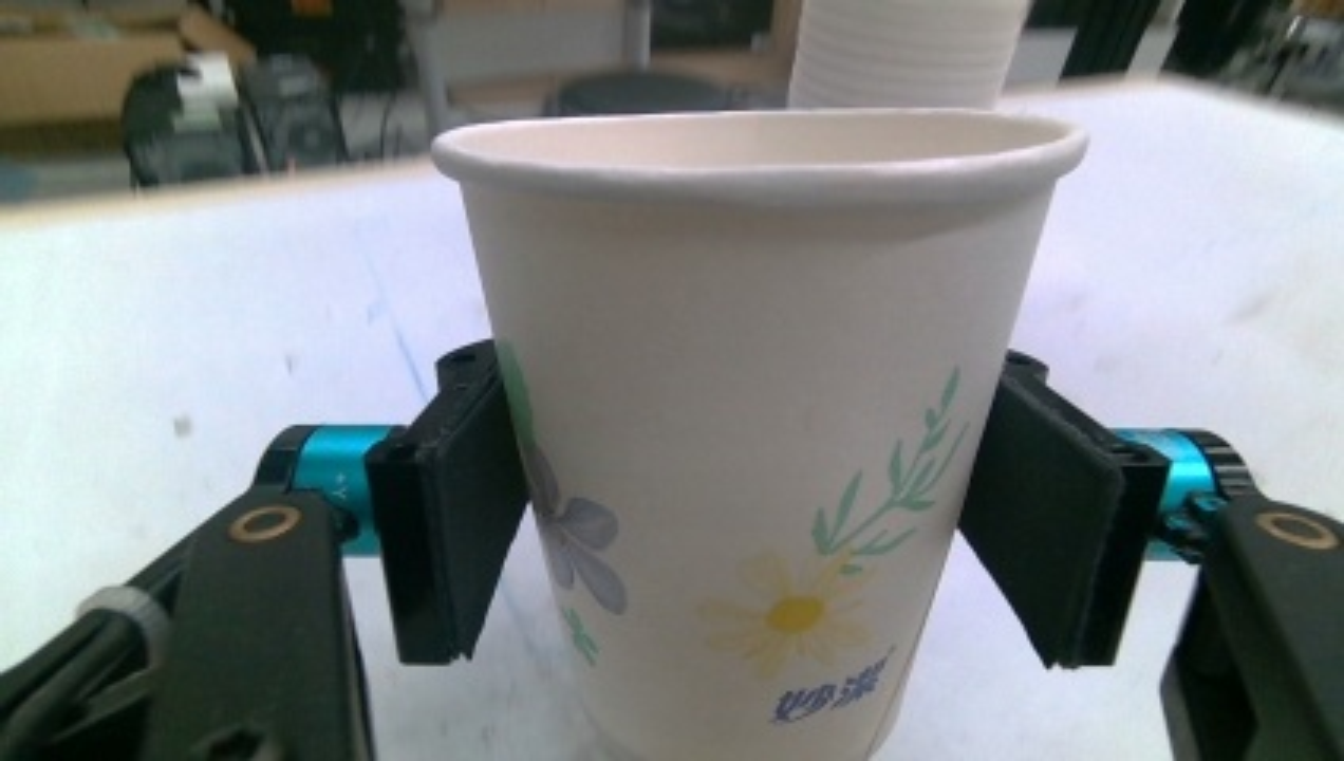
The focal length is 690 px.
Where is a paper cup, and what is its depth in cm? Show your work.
Location: (917, 55)
Edge pixels: (797, 53), (1012, 53)
Span in pixels = 1012 - 797 = 215 px
True span ~ 6.9 cm
Depth = focal length * true span / span in pixels = 690 * 6.9 / 215 = 22.1 cm
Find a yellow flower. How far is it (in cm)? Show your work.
Location: (797, 623)
Edge pixels: (702, 615), (851, 615)
Span in pixels = 851 - 702 = 149 px
True span ~ 1.7 cm
Depth = focal length * true span / span in pixels = 690 * 1.7 / 149 = 7.9 cm
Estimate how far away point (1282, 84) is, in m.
2.93
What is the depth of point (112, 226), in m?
0.27
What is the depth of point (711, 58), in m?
2.66
